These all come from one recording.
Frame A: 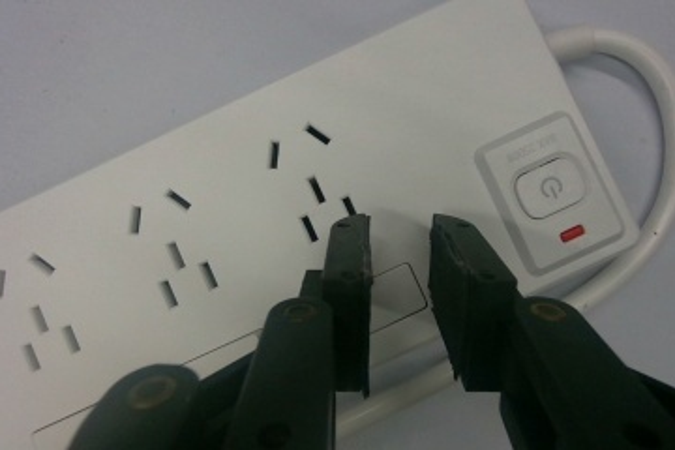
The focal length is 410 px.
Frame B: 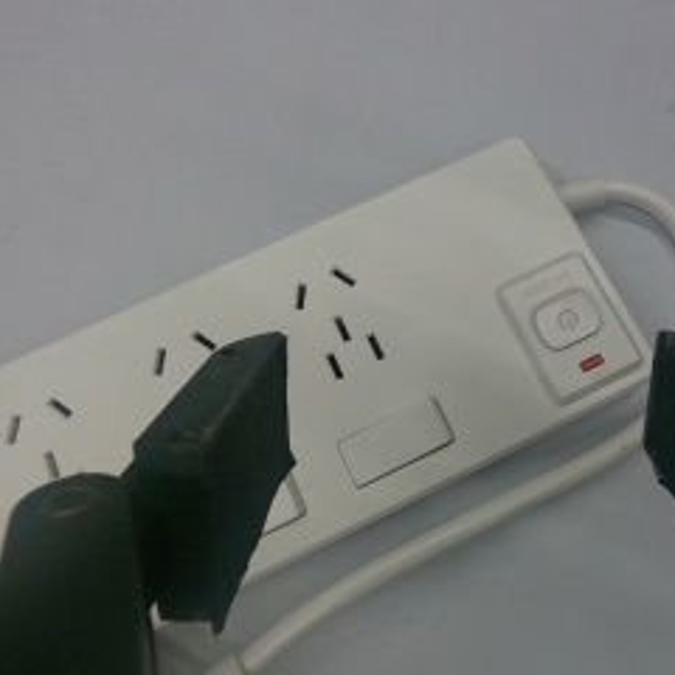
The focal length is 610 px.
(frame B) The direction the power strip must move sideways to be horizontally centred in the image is left.
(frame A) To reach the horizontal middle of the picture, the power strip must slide right.
